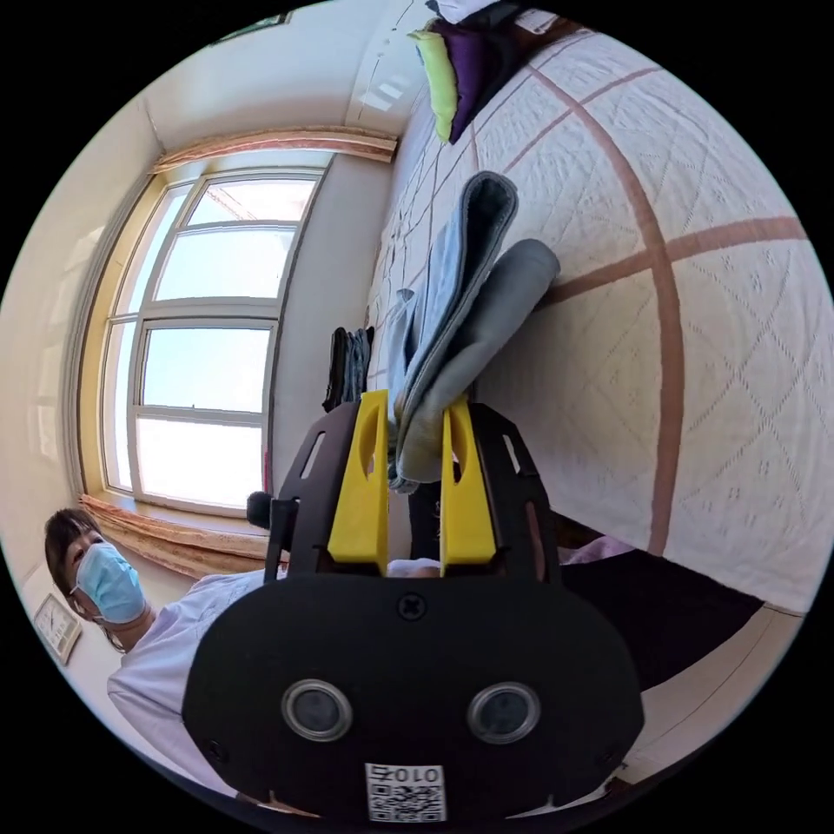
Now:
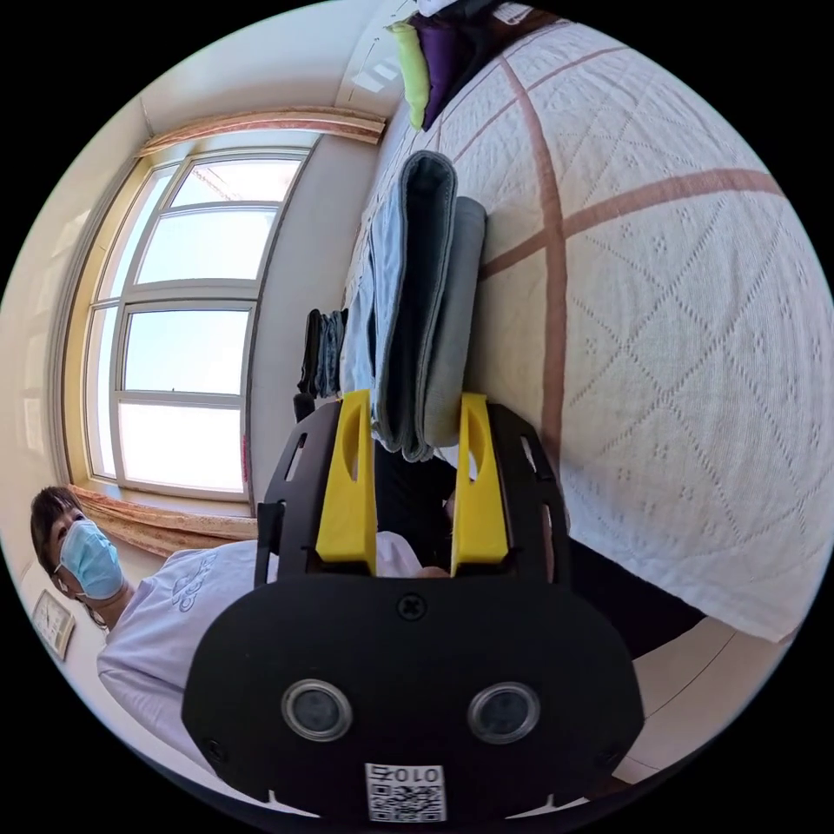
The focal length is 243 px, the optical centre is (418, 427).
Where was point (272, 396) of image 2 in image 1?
[294, 414]
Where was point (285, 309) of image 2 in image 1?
[307, 328]
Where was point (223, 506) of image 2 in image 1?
[243, 524]
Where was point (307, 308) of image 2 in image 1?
[331, 327]
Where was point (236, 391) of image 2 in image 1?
[258, 409]
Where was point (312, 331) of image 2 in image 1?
[338, 349]
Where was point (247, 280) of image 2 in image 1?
[267, 298]
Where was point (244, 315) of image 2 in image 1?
[265, 334]
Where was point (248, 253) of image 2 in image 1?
[268, 272]
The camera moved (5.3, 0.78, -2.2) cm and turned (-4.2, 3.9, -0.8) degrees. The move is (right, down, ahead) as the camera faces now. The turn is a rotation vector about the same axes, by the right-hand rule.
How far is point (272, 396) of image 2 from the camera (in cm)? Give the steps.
Same point in image 1: (294, 414)
Lens distortion: too large to triangulate
Depth ≈ 129.4 cm
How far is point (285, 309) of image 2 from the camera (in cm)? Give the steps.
Same point in image 1: (307, 328)
Lens distortion: too large to triangulate
Depth ≈ 121.7 cm
